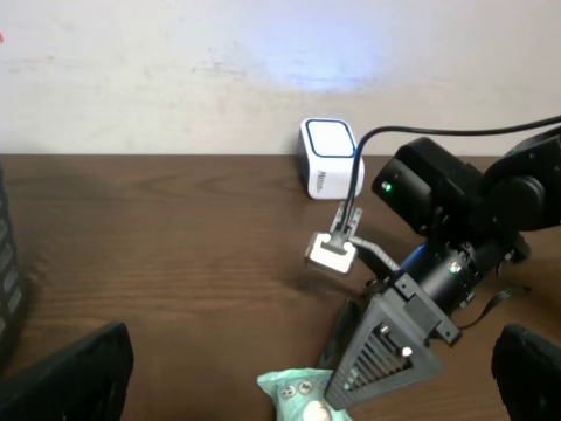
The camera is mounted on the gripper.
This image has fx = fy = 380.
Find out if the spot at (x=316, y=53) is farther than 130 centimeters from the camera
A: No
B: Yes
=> A: No
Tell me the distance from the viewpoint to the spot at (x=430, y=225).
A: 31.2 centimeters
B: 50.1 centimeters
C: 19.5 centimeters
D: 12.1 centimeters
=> A: 31.2 centimeters
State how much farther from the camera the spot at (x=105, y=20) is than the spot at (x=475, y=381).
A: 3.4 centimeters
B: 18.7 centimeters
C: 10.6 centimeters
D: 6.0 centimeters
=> B: 18.7 centimeters
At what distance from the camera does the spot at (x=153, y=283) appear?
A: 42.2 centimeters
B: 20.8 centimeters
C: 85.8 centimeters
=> A: 42.2 centimeters
